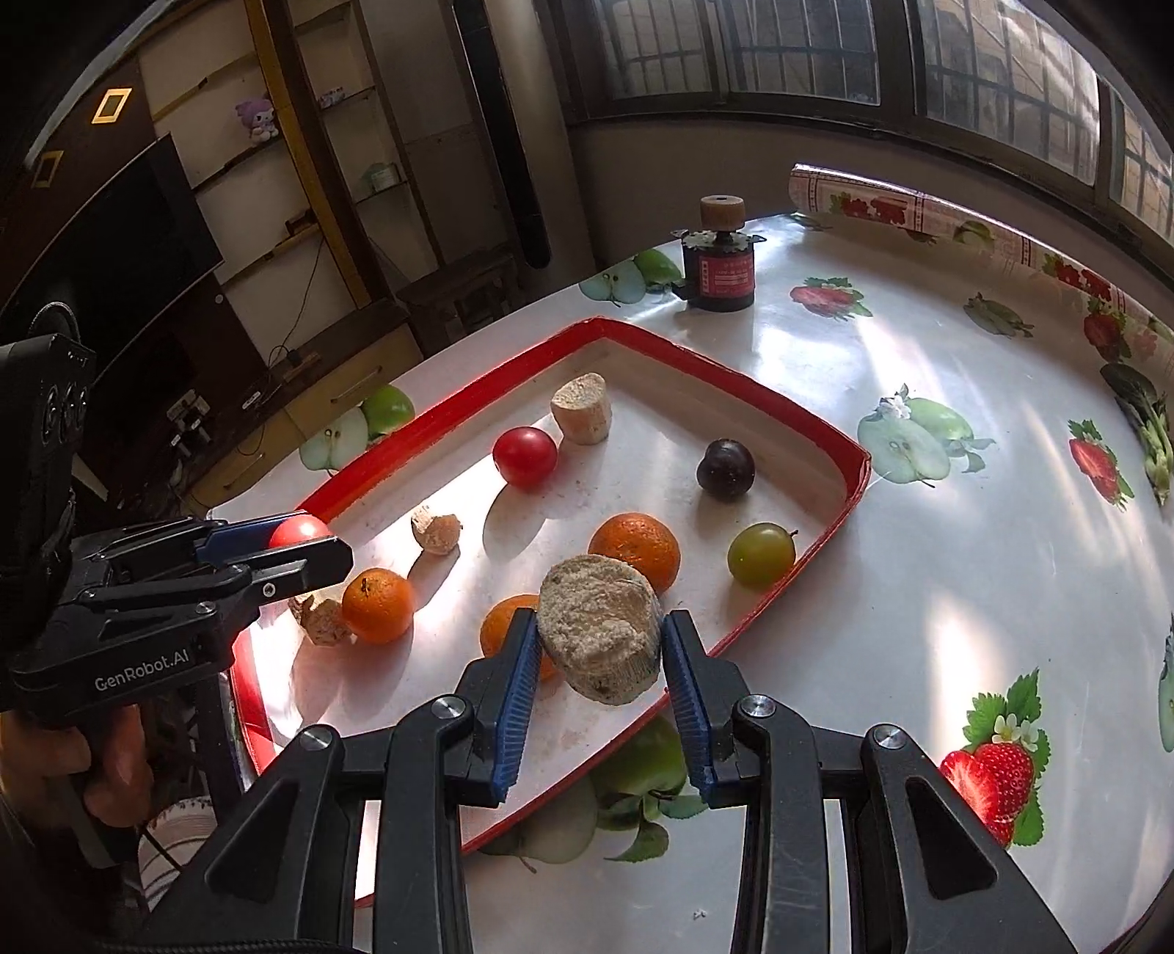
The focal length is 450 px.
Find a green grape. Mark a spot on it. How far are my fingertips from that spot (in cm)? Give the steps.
Where the fingertips would meet: pixel (602, 630), depth ≈ 12.9 cm
Green grape: pixel (760, 558), depth ≈ 16.8 cm
Forward = object depth - fingertip depth = 16.8 - 12.9 = 3.9 cm
Right of the fingertips ≈ 6.2 cm
Down from the fingertips ≈ -1.6 cm
Distance = √(forward² + right² + down²) = √(3.9² + 6.2² + (-1.6)²) = 7.5 cm
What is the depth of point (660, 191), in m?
1.455
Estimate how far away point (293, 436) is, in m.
1.442
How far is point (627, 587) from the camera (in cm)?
11.4
